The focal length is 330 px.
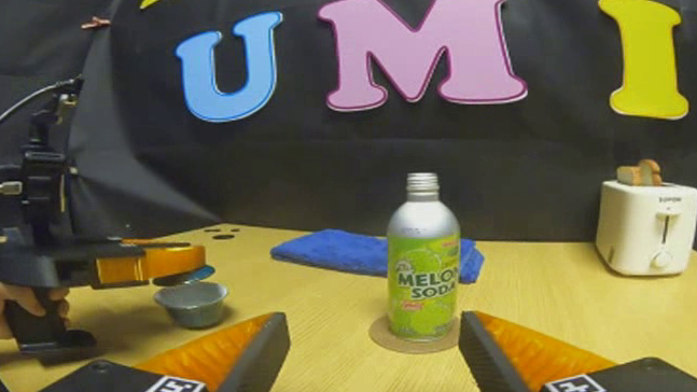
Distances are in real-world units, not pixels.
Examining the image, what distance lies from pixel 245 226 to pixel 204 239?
0.14 meters

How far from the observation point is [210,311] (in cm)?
31.6

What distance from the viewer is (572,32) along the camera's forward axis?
0.40 metres

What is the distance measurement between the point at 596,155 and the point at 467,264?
34.4 cm

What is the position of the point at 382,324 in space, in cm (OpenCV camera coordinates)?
(3.6, 15.8, 32.8)

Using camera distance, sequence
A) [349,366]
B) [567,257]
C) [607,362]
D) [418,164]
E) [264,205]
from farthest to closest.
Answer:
[264,205]
[418,164]
[567,257]
[349,366]
[607,362]

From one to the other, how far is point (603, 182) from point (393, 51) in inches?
19.04

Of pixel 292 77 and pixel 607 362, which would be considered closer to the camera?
pixel 607 362

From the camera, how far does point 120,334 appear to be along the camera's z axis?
0.28 meters

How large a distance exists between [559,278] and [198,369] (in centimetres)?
48.1

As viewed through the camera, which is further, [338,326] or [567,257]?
[567,257]

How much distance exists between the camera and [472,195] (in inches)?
23.00

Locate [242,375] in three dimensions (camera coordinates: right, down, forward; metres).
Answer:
(-0.036, 0.066, 0.087)

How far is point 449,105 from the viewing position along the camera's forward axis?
54.1 centimetres

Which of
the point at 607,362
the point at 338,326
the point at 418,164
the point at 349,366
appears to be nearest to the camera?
the point at 607,362

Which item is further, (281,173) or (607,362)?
(281,173)

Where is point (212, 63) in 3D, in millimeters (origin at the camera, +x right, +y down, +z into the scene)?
(-332, -365, 667)

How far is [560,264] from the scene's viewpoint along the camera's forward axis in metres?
0.44

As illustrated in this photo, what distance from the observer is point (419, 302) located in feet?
0.89

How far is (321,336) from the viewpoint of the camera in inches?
12.30

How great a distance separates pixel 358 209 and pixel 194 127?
477 millimetres

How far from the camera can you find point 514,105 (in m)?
0.50

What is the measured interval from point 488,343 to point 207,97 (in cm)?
78.3
